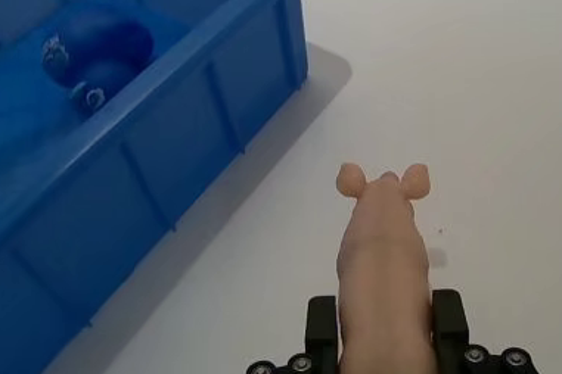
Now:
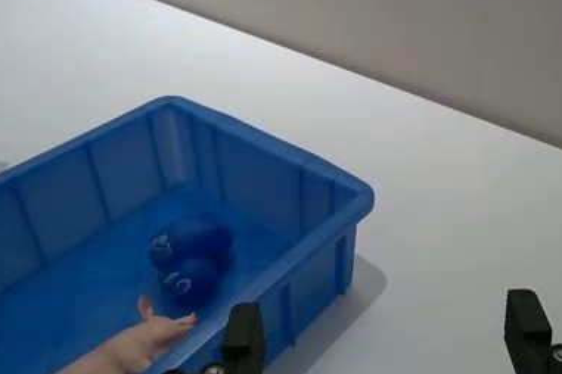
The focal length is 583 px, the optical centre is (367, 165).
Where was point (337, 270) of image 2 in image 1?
[284, 55]
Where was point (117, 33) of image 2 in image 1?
out of view
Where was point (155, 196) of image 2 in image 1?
[54, 10]
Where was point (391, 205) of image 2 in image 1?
out of view
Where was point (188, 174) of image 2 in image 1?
out of view
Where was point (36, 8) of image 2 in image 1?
out of view
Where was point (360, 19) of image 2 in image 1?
out of view
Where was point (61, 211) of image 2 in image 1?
out of view
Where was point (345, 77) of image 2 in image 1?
out of view
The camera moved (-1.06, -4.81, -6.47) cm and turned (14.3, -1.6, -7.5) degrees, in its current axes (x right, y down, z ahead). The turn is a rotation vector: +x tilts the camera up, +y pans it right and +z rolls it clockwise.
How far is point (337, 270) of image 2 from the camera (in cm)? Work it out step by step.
Match in image 1: (284, 55)
Lens distortion: small
Without the rotation = (284, 55) rotated by (-14.3, 1.6, 7.5) degrees = (307, 193)
Disparity in y = 193 − 270 = -77 px
Pixels from centre = 193 − 165 = 28 px
Depth = (focal length × move down − pixels from centre × move ahead) / disparity = (583 × (-4.81) − 28 × (-6.47)) / (-77) = (-2804.23 − (-181.16)) / (-77) = -2623.07 / (-77) = 34.1 cm
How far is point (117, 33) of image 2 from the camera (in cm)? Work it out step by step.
Match in image 1: out of view, so can't triangulate
Depth by eye ≈ 63.8 cm
